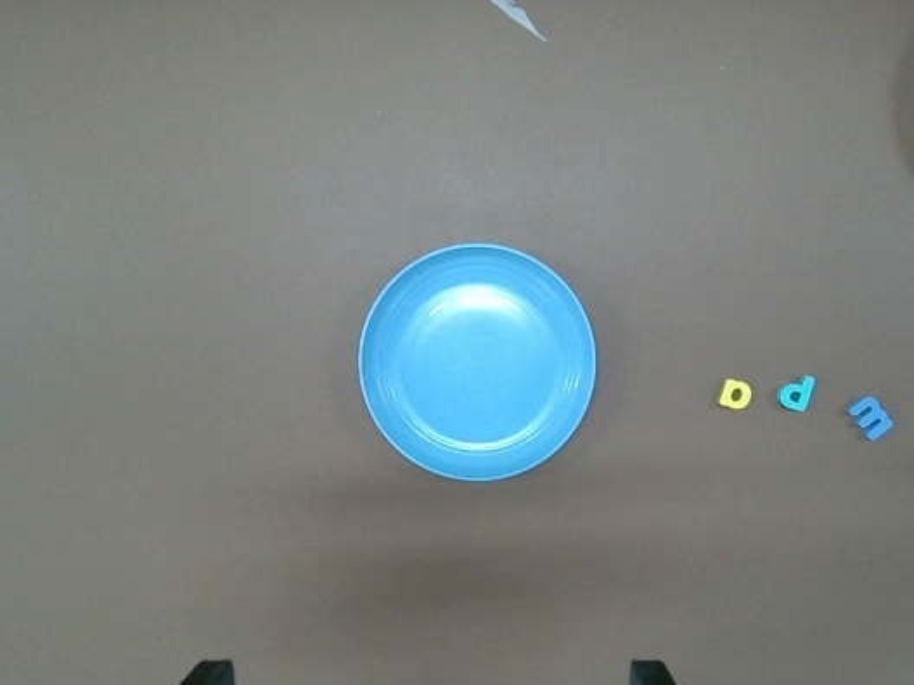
What's the approach-axis offset to the blue plate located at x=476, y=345 from the fingertips?
=> 42cm
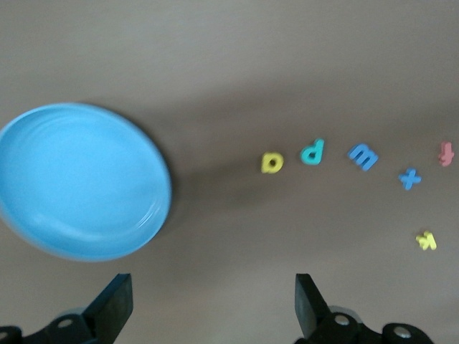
What's the approach-axis offset to the blue plate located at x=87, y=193 from the fingertips?
=> 18cm
